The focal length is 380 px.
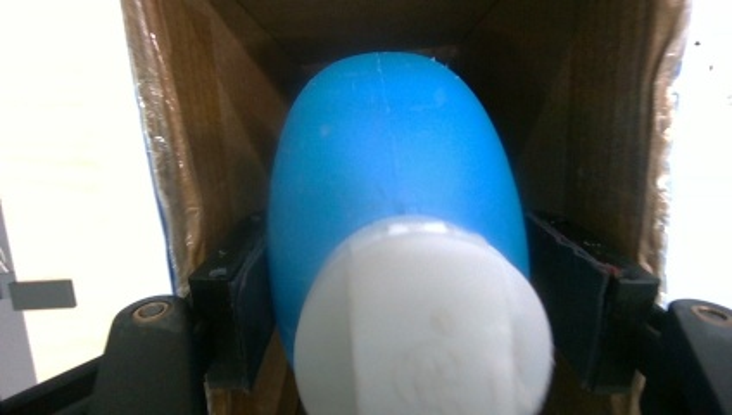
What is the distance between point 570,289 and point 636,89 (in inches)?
1.67

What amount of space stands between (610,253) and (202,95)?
0.095 meters

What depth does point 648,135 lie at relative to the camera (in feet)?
0.236

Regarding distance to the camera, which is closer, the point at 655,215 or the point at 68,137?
the point at 655,215

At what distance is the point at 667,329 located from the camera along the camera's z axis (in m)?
0.061

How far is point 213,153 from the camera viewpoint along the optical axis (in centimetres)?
9.5

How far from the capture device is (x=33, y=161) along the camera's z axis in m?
0.265

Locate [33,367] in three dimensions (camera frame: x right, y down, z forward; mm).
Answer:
(-258, 124, 290)

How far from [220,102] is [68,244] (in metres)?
0.258

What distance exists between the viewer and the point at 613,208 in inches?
2.82

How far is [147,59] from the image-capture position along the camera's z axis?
0.072 m

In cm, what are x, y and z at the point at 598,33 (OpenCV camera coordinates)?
(5.4, -4.1, 8.6)

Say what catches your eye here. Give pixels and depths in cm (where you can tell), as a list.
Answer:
- blue bottle (392,163): 7.1 cm
- white cap (422,319)

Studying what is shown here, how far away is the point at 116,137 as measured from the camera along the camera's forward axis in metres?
0.247

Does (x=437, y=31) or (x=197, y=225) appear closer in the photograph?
(x=197, y=225)

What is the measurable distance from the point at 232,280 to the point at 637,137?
0.083 m

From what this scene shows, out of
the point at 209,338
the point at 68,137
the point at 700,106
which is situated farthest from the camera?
the point at 68,137

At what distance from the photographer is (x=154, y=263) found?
0.267 meters
